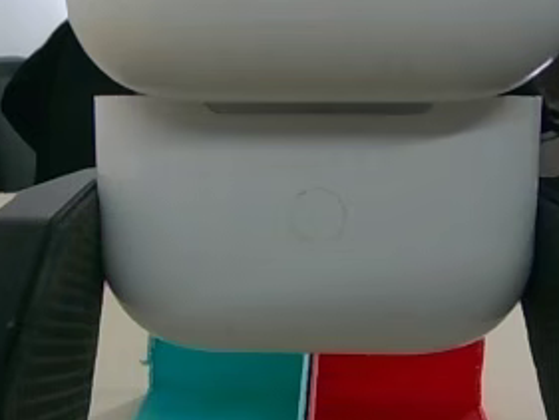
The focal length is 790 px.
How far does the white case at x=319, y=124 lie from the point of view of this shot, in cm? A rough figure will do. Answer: 9 centimetres
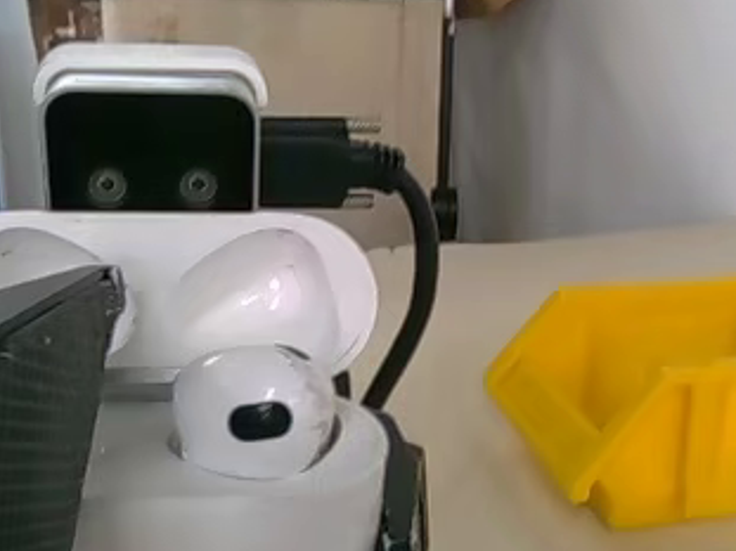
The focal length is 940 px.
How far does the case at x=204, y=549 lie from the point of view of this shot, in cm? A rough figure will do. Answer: 10 centimetres
